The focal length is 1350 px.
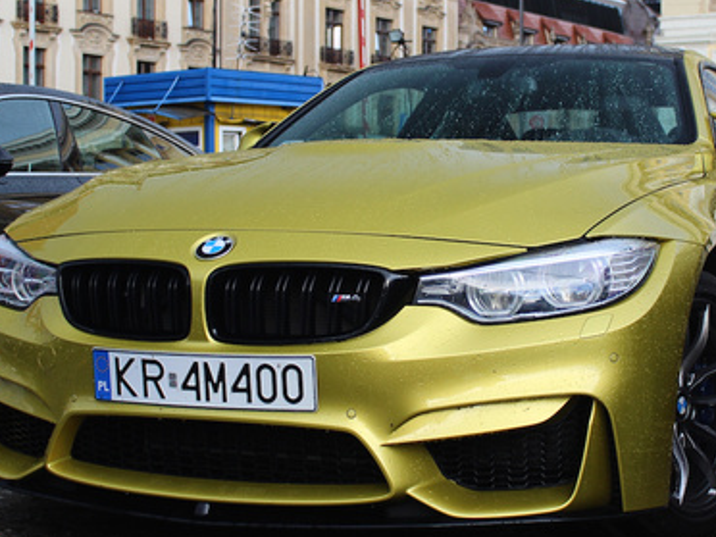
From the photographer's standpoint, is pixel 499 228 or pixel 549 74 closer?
pixel 499 228

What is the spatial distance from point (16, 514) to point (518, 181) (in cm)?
164

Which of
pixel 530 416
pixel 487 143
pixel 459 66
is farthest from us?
pixel 459 66

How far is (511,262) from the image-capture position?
9.70 ft

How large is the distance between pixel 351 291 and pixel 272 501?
1.58 ft

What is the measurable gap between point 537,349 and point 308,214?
66 cm

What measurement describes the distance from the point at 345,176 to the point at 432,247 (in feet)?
1.95

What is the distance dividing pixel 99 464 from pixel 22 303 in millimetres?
485

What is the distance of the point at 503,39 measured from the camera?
233 feet

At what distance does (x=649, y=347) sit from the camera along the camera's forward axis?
2.96m

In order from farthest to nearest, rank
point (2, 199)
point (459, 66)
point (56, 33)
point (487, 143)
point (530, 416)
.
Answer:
point (56, 33)
point (2, 199)
point (459, 66)
point (487, 143)
point (530, 416)

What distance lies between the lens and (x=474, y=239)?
3013 mm

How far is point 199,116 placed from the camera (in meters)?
22.6

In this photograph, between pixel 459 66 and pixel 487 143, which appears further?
pixel 459 66

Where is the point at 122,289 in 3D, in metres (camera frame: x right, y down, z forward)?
(-0.54, 0.05, 3.16)

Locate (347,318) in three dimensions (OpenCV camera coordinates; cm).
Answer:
(-2, 11, 295)

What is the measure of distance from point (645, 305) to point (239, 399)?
916mm

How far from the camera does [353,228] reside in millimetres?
3084

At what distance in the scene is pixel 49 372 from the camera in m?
3.18

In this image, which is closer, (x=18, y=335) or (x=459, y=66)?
(x=18, y=335)

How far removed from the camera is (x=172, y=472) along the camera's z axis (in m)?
3.09

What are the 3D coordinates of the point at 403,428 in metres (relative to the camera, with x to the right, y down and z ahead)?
(0.10, 0.34, 2.85)

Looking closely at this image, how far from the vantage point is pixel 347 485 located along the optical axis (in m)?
2.93
